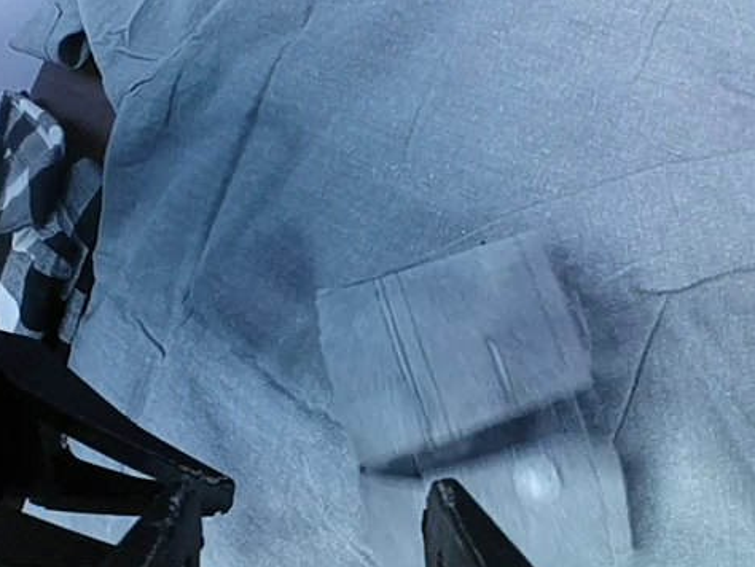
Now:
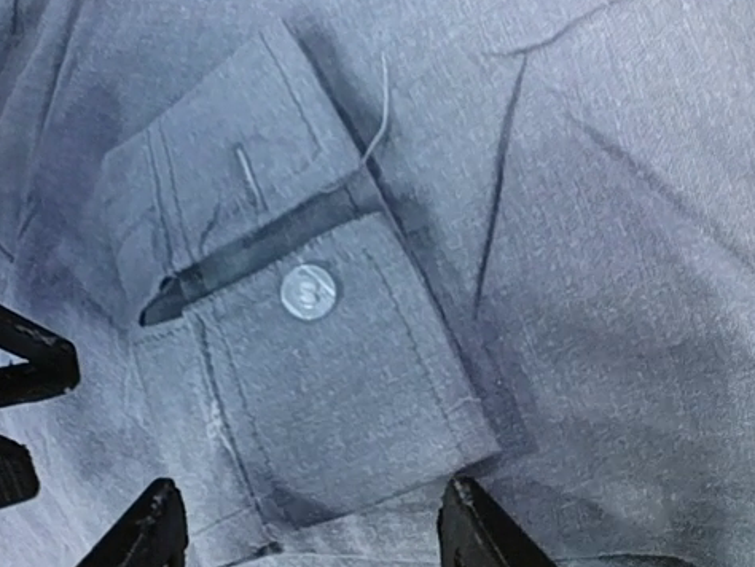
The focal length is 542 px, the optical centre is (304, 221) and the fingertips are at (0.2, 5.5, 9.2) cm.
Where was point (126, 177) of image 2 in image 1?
[353, 326]
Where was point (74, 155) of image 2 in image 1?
[248, 275]
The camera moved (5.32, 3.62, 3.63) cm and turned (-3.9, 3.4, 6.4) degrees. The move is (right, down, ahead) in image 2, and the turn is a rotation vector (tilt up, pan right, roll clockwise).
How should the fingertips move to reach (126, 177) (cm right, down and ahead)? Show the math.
Same point in image 1: (353, 326)
Lens distortion: small
With the camera's turn undone = (353, 326) rotated by (3.9, -3.4, -6.4) degrees = (330, 284)
Parallax in x = 330 - 126 = 204 px
Pixels from centre = 330 - 304 = 26 px
Depth = (focal length · move right - pixels from centre · move ahead) / parallax = (542 · 5.32 - 26 · 3.63) / 204 = (2883.44 - 94.38) / 204 = 2789.06 / 204 = 13.7 cm
Right of the camera ≈ -4.7 cm
Down from the camera ≈ -1.2 cm
Offset = (right, down, depth) - fingertips = (-4.7, -1.2, 13.7) - (0.2, 5.5, 9.2) = (-4.9, -6.7, 4.5) cm
If I closed now, would that point be between the fingertips? no
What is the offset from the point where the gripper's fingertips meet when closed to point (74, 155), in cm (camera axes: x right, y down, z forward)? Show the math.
Same point in image 1: (248, 275)
Lens distortion: too large to triangulate
Estimated depth ≈ 19.7 cm
Right of the camera ≈ -9.0 cm
Down from the camera ≈ -2.6 cm
Offset = (right, down, depth) - fingertips = (-9.0, -2.6, 19.7) - (0.2, 5.5, 9.2) = (-9.2, -8.1, 10.5) cm
If I closed now, would that point be between the fingertips? no
